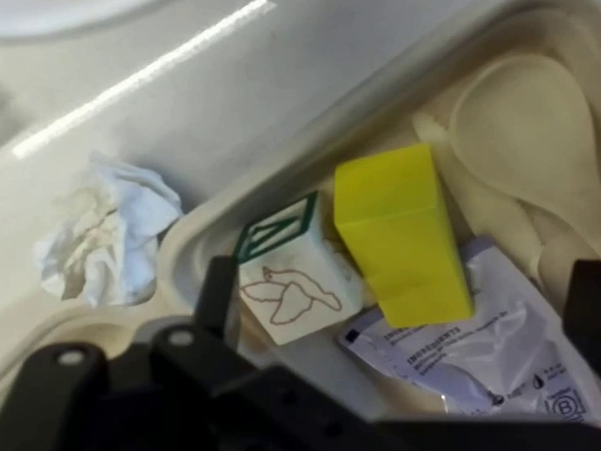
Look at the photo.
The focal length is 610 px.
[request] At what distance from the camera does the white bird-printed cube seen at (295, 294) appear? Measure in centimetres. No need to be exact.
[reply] approximately 18 cm
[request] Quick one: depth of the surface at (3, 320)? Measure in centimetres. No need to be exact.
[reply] approximately 23 cm
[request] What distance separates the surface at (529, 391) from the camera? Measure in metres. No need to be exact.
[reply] approximately 0.21 m
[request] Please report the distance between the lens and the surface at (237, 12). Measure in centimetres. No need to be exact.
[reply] approximately 17 cm
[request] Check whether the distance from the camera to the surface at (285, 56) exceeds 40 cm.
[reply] no
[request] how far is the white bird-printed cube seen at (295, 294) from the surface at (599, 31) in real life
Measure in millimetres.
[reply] approximately 109 mm
